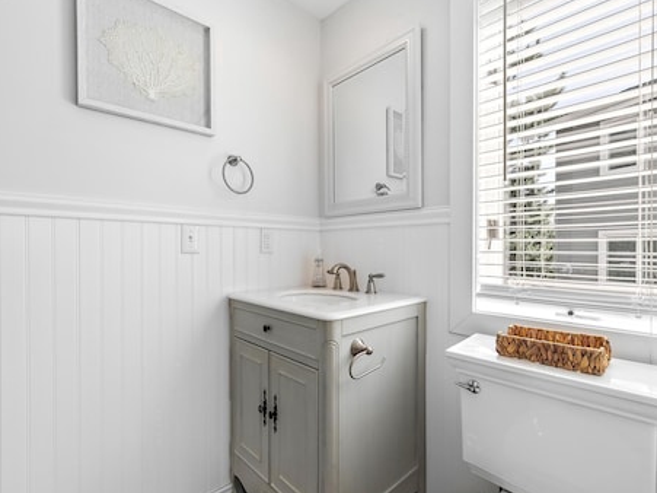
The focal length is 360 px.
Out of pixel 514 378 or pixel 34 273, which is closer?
pixel 514 378

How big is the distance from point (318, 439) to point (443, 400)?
552 mm

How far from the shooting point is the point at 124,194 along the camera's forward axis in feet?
4.62

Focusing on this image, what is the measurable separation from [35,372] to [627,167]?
76.4 inches

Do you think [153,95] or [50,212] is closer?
[50,212]

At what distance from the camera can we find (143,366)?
143 cm

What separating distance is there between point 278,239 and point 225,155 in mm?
471

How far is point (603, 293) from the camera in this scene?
110cm

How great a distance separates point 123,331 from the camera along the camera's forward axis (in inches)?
54.6

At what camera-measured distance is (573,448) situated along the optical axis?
891 millimetres

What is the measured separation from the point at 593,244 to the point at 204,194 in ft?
4.80

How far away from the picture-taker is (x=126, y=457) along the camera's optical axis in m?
1.38

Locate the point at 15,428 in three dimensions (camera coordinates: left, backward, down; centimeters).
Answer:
(99, -117, 58)

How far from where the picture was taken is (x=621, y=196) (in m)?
1.07

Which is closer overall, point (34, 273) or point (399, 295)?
point (34, 273)

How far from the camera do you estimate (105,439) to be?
1337mm

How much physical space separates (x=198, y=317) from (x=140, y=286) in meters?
0.27

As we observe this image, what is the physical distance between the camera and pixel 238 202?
1.71 m

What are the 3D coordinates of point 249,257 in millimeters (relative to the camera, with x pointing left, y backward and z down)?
(369, -1738, 55)

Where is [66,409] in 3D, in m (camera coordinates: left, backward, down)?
(0.90, -1.26, 0.56)

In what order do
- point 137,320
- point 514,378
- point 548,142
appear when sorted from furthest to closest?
1. point 137,320
2. point 548,142
3. point 514,378

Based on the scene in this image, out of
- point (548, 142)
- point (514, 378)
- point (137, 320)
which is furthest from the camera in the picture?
point (137, 320)

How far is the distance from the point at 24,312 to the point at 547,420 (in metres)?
1.59
